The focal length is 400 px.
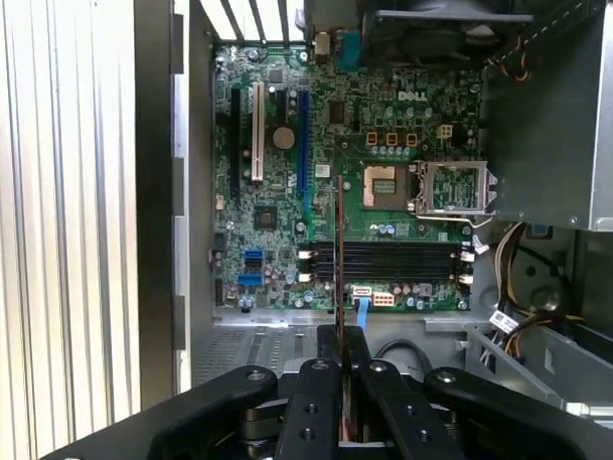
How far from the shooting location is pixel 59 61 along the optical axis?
0.373 m

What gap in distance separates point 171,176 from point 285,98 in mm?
177

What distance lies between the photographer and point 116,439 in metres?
0.085

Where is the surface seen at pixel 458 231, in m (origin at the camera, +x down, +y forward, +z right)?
(0.001, 0.374, 0.144)

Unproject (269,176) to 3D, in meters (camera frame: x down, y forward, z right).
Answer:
(-0.050, 0.371, -0.035)

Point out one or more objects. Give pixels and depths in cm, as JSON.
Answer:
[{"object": "green motherboard", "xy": [282, 199], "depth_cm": 37.3}]

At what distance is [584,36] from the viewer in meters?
0.238

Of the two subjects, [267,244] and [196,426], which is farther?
[267,244]

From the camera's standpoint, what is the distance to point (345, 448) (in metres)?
0.090

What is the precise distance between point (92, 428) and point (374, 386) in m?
0.413

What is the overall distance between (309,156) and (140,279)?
0.657 feet

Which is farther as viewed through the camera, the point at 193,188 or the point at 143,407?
the point at 193,188

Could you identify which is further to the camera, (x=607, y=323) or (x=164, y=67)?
(x=607, y=323)

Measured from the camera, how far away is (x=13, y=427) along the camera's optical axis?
406mm

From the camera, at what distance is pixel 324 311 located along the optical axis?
392 mm

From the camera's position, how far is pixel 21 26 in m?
0.371

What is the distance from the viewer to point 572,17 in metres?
0.248

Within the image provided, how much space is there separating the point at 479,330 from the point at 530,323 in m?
0.053
